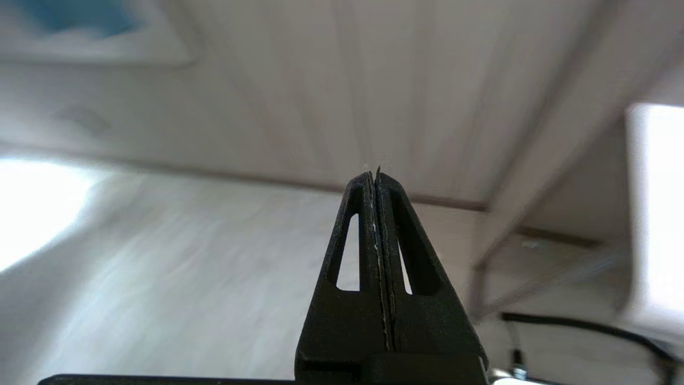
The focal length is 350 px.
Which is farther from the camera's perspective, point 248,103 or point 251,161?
point 251,161

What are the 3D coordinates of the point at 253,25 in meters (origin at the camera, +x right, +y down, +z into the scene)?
(-0.162, -0.303, 0.618)

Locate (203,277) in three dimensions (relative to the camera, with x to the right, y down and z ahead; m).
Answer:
(-0.463, 0.266, 1.149)

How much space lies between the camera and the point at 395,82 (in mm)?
682

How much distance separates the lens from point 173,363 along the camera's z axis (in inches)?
41.15

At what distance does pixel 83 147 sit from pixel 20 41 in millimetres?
598

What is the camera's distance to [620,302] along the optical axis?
12.73 inches

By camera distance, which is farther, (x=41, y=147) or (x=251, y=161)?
(x=41, y=147)

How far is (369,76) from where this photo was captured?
0.68 meters

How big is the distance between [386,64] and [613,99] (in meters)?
0.38

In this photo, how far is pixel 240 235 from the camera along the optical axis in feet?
3.92

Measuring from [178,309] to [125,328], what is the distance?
18.3 centimetres

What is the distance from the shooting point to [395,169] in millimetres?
996

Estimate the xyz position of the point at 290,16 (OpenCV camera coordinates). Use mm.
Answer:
(-90, -302, 587)

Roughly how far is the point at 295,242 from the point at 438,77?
714 mm

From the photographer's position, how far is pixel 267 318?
1062 millimetres

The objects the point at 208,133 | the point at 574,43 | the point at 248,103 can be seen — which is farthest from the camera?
the point at 208,133

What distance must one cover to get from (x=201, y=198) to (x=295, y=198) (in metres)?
0.36

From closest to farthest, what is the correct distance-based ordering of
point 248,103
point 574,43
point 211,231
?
point 574,43
point 248,103
point 211,231

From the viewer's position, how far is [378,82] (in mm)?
691

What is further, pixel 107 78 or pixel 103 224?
pixel 103 224

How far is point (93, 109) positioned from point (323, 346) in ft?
3.94

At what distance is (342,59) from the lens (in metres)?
0.65
